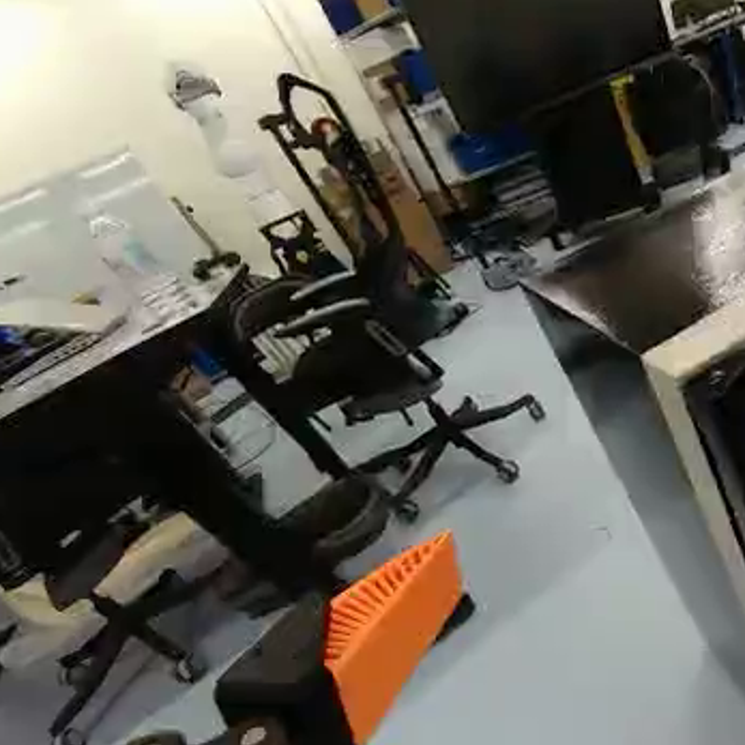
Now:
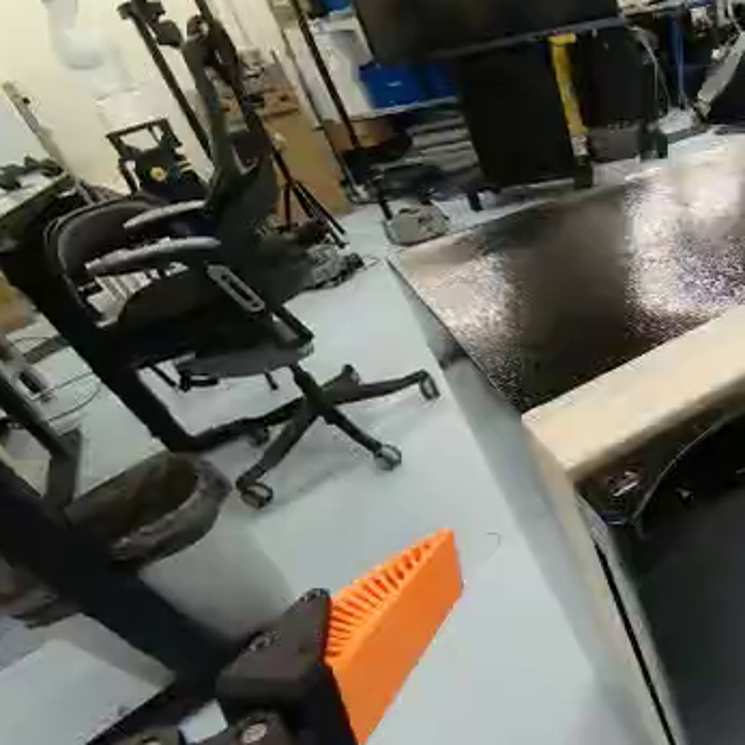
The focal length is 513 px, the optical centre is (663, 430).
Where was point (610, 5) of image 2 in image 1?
[663, 40]
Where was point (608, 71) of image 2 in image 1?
[666, 102]
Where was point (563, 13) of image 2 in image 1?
[620, 57]
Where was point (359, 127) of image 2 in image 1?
[456, 192]
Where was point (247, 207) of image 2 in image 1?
[386, 269]
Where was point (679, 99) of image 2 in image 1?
[737, 115]
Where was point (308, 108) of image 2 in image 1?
[411, 184]
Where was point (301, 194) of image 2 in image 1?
[413, 258]
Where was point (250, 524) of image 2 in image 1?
[403, 536]
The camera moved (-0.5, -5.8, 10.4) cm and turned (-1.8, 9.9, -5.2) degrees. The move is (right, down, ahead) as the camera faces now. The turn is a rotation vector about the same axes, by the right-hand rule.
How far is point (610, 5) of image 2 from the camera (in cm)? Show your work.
Same point in image 1: (663, 40)
Lens distortion: small
Without the rotation = (663, 40) rotated by (1.8, -9.9, 5.2) degrees = (610, 8)
Disparity in y = 8 - 5 = 3 px, too small to triangulate
Depth by eye: about 325.6 cm
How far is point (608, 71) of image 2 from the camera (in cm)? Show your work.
Same point in image 1: (666, 102)
Lens distortion: small
Without the rotation = (666, 102) rotated by (1.8, -9.9, 5.2) degrees = (607, 73)
Disparity in y = 73 - 71 = 2 px, too small to triangulate
Depth by eye: about 378.0 cm
